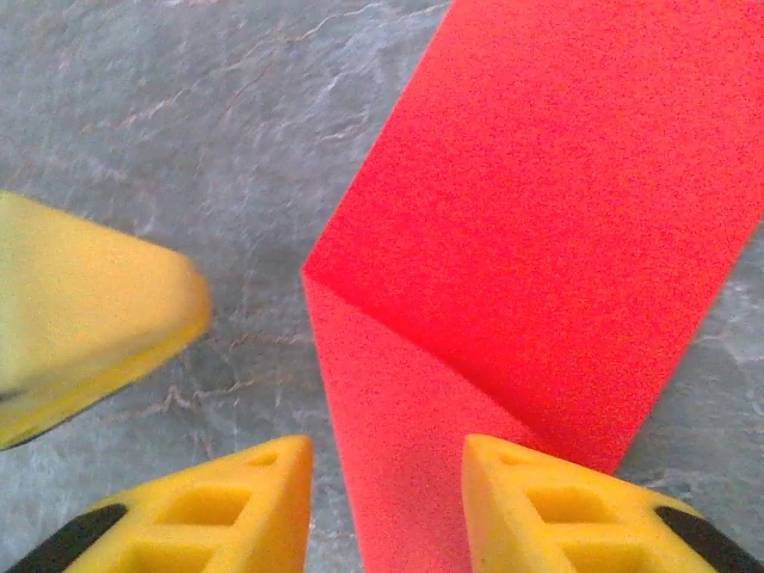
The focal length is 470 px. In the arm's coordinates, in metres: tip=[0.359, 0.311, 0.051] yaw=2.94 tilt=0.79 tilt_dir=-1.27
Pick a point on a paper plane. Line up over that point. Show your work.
Paper plane: pixel (537, 215)
Where the gripper would land: (439, 441)
Offset right in the picture ≈ 0.028 m
Offset up in the picture ≈ 0.057 m
Picture right, in the arm's axes = (cos(yaw), sin(yaw)) = (cos(2.94), sin(2.94)) = (-0.980, 0.200)
Picture up, in the arm's axes = (-sin(yaw), cos(yaw)) = (-0.200, -0.980)
Move = offset right * picture right + offset up * picture up = 0.028 * (-0.980, 0.200) + 0.057 * (-0.200, -0.980) = (-0.039, -0.050) m
New position = tip + move = (0.359, 0.311) + (-0.039, -0.050) = (0.320, 0.261) m
Distance to move = sqrt((-0.039)^2 + (-0.050)^2) = 0.063 m
Lined up to begin with (within 0.02 m)? 0.063 >= 0.02, so no
